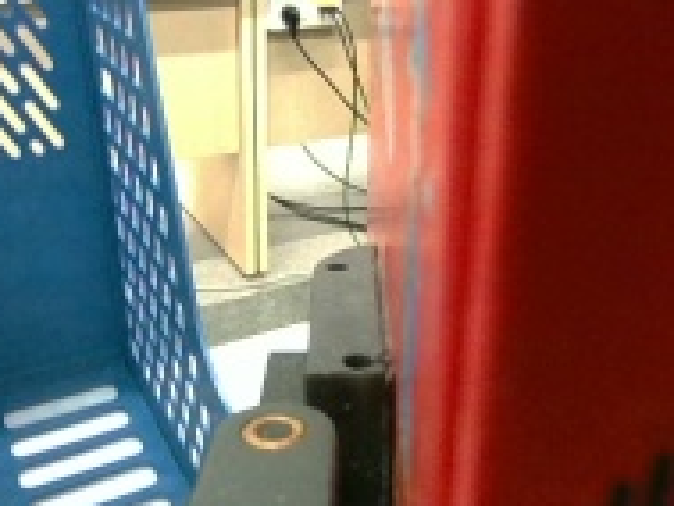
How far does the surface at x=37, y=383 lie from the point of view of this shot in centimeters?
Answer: approximately 42.4 centimetres
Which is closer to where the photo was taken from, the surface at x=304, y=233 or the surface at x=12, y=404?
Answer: the surface at x=12, y=404
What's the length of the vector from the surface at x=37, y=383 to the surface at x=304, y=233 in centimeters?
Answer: approximately 172.9 centimetres
